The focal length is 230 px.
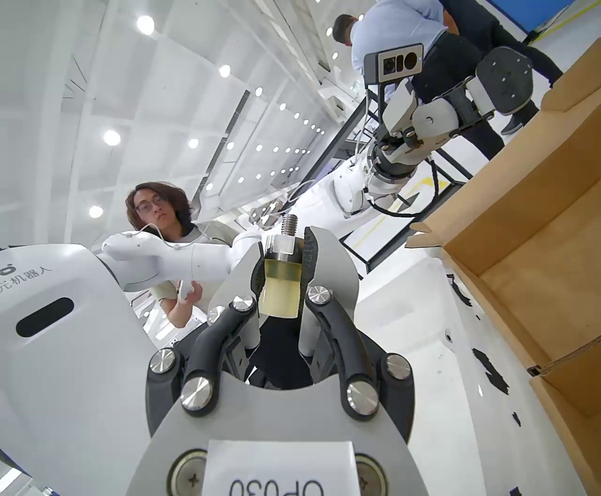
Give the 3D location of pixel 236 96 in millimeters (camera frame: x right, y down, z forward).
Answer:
(-1019, -2909, 4274)

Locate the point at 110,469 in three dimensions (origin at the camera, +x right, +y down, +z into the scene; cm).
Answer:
(-21.0, 26.2, 25.0)

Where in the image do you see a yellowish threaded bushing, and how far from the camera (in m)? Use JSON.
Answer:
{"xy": [281, 287], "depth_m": 0.126}

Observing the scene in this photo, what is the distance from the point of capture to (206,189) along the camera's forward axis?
5.41m

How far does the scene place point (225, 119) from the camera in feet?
14.60

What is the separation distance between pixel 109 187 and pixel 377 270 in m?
4.22

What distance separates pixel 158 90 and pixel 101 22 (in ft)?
3.47

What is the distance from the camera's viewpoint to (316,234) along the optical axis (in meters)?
0.12

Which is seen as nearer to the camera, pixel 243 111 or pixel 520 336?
pixel 520 336

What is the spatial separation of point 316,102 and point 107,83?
16.177 ft

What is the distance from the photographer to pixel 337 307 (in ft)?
0.27

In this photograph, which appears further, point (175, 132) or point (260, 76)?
point (260, 76)

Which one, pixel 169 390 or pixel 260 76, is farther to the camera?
pixel 260 76

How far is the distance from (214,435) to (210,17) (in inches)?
175.72

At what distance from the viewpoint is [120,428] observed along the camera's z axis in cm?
27.8

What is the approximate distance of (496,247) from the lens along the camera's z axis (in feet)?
0.96

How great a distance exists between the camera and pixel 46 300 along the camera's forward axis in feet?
0.98

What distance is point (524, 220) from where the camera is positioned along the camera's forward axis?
27.0 cm
